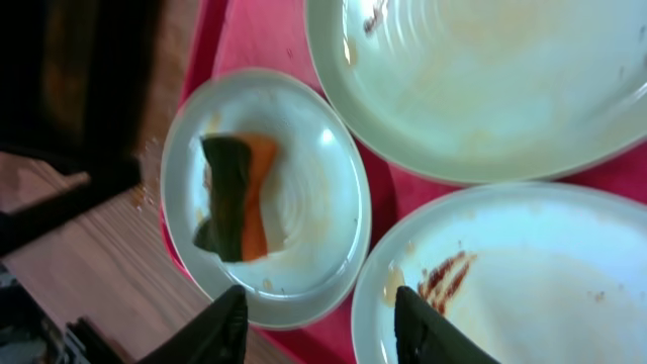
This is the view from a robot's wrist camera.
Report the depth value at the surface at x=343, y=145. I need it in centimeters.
About 21.4 cm

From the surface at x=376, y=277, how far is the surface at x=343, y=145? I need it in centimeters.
About 8.7 cm

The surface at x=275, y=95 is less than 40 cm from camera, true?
Yes

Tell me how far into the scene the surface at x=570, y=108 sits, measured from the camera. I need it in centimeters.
About 15.3 cm

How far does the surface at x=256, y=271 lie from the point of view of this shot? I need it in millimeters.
About 264 mm

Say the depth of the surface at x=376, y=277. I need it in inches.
About 8.1 in

